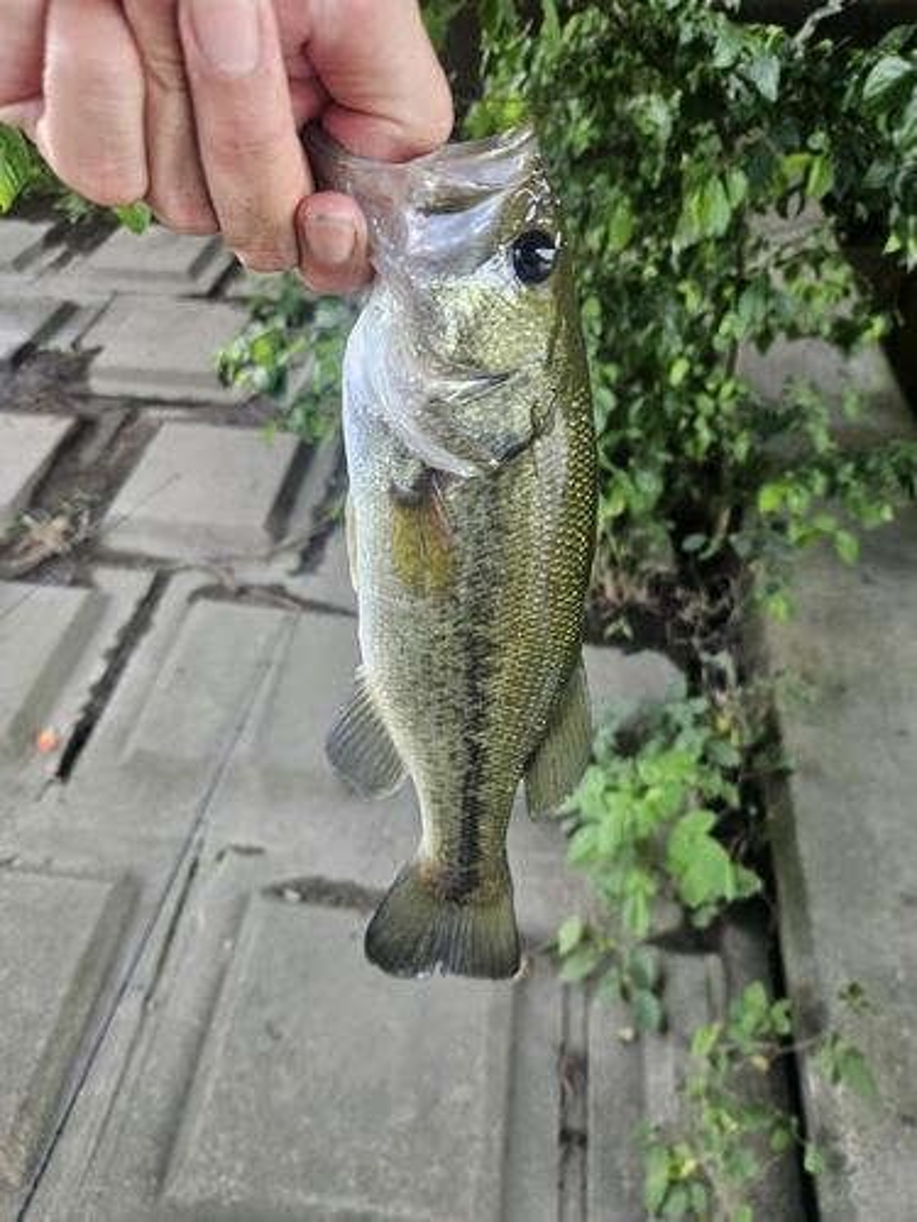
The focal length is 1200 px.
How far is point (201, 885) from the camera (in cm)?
82.9
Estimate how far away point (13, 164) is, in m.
0.433
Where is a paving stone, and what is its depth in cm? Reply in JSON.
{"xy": [204, 494], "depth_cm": 115.9}
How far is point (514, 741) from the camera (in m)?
0.556
